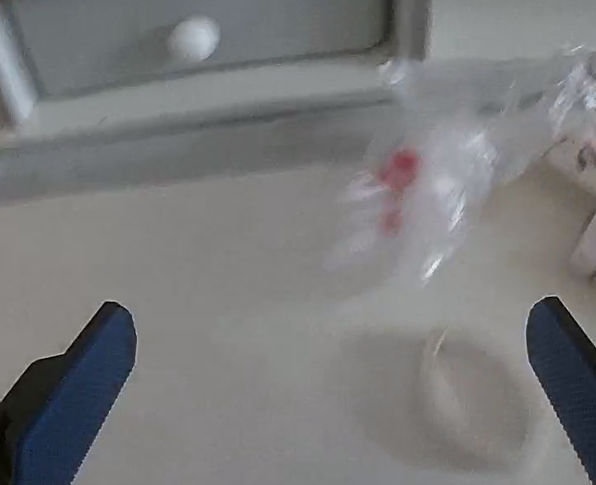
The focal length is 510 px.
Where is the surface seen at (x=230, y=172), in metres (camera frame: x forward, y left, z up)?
(0.249, 0.034, 0.034)

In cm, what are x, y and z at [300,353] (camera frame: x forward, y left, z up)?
(18.8, -0.1, -4.2)

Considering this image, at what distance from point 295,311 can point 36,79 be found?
0.761 feet

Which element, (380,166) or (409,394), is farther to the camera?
(380,166)

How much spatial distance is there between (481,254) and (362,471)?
0.341 feet

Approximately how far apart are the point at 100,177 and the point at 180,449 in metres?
0.151

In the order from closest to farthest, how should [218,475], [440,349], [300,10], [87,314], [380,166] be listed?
[218,475] → [440,349] → [87,314] → [380,166] → [300,10]

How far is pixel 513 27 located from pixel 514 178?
157 mm

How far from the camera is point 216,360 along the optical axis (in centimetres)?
18.8

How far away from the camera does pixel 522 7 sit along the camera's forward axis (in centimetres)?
33.4

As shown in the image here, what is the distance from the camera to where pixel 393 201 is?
0.748ft

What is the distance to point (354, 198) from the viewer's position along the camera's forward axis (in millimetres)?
232

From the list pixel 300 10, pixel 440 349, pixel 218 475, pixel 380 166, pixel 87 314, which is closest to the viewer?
pixel 218 475

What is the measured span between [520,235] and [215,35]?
0.637ft

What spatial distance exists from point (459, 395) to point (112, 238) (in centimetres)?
16.5

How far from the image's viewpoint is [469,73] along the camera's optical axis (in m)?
0.283

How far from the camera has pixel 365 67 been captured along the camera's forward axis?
291 millimetres

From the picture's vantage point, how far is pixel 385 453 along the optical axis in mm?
162

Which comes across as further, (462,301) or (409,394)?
(462,301)

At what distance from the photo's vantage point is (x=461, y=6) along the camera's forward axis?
1.106 feet

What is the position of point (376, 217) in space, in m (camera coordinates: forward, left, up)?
(0.224, -0.035, 0.011)

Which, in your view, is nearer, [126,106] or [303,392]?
[303,392]

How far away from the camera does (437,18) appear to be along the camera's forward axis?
32.6 centimetres
